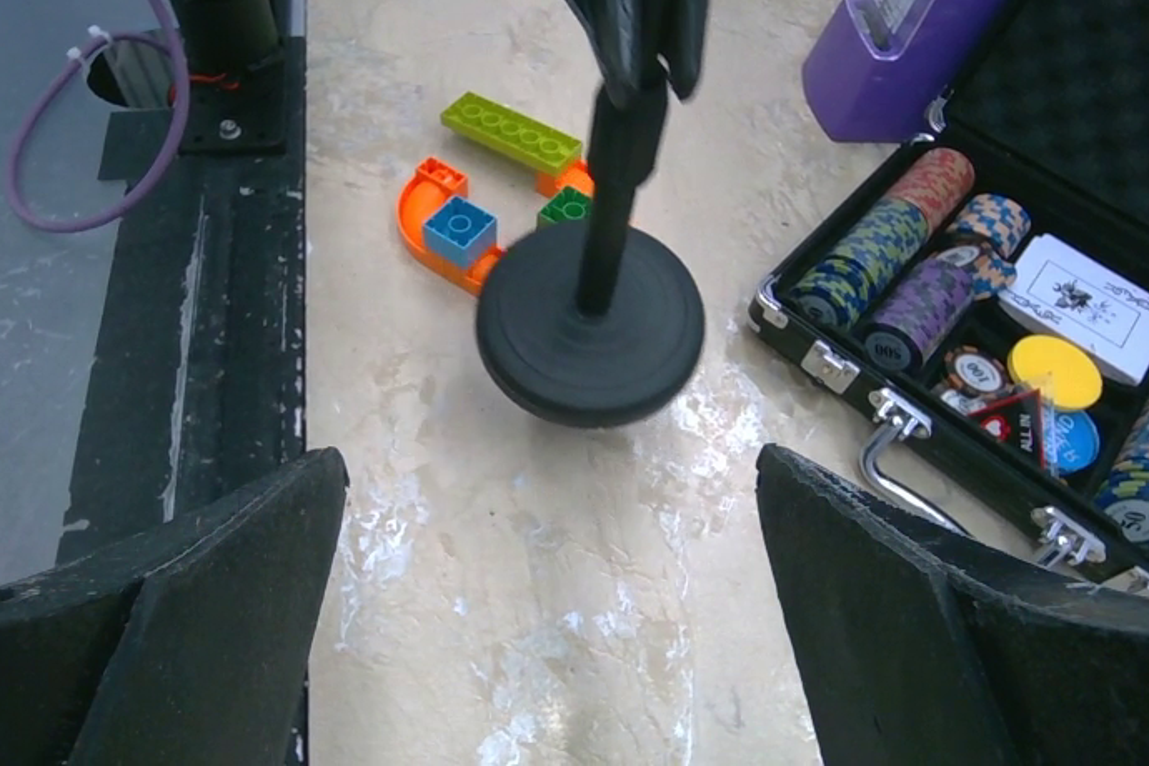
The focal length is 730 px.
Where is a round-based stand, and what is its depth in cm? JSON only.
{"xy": [591, 370], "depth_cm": 32.6}
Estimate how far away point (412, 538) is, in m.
0.360
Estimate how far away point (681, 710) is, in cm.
32.7
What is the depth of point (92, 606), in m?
0.069
